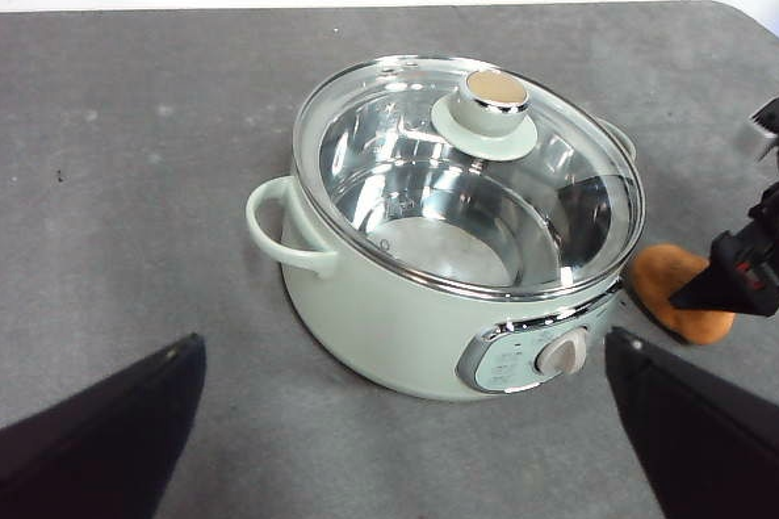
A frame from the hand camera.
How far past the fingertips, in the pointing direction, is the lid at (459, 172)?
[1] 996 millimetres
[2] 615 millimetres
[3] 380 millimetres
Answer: [3]
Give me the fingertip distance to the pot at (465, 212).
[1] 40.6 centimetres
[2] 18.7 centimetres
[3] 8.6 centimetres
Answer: [1]
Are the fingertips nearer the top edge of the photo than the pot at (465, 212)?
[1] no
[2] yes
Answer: [1]
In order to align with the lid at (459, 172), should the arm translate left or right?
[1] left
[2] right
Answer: [2]
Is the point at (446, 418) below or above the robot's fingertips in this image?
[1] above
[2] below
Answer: [2]
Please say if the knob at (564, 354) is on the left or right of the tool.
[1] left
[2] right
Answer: [2]
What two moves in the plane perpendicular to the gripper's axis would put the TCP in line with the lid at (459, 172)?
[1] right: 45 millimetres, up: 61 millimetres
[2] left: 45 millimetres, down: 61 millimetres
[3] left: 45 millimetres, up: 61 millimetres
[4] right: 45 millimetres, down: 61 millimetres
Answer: [4]
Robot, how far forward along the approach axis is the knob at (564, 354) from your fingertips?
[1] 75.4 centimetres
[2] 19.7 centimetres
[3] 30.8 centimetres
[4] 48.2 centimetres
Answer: [2]
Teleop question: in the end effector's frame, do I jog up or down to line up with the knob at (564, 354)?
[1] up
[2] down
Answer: [2]
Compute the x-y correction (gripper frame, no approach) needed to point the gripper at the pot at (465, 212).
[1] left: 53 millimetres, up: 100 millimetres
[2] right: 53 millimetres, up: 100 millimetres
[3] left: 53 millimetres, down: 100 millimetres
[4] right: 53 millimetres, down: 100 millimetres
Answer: [4]
